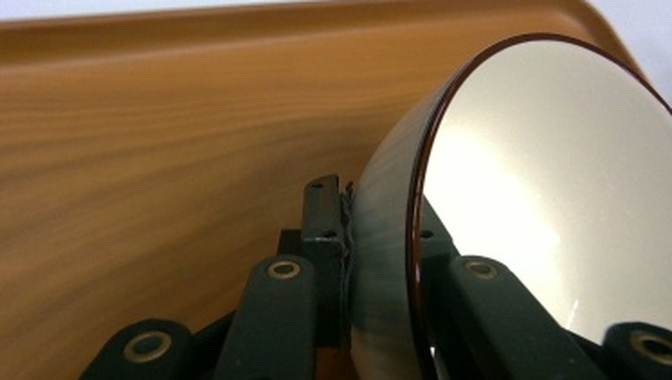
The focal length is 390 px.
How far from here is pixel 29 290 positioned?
98 mm

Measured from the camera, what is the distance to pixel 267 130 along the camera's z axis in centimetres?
14.4

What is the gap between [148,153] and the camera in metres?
0.123

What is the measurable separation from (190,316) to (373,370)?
58mm

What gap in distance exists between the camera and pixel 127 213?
0.114 meters

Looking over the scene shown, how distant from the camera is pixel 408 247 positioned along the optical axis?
7.3 centimetres

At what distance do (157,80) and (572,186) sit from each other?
0.536 ft

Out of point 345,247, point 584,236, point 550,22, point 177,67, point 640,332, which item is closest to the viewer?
point 640,332

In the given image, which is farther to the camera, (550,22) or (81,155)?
(550,22)

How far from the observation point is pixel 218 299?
0.379 ft

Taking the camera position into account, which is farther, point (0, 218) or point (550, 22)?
point (550, 22)

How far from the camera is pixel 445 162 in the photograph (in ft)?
0.495

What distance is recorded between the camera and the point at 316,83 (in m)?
0.161

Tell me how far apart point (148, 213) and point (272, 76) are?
0.071 m

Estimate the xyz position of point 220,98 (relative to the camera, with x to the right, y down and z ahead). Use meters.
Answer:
(-0.042, -0.033, 0.141)

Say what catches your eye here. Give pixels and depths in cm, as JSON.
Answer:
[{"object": "tray", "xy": [121, 161], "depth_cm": 11.9}, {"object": "bowl", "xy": [552, 215], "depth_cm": 16.6}]

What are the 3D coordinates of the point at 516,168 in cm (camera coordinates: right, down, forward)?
(7.3, -0.9, 16.0)

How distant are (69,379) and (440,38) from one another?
205mm
